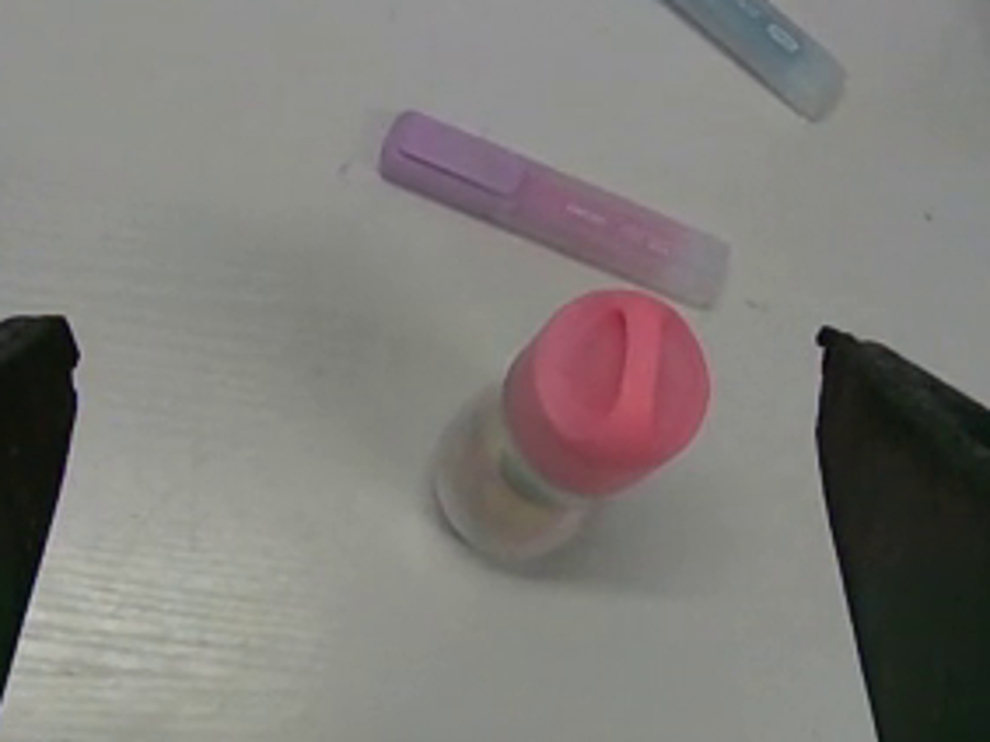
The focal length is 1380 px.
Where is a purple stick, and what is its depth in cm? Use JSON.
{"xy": [554, 208], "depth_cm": 44.1}
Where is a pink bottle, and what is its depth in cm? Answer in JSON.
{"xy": [575, 421], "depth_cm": 29.8}
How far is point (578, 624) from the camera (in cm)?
40.5
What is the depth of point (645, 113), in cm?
47.6
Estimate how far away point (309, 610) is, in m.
0.391
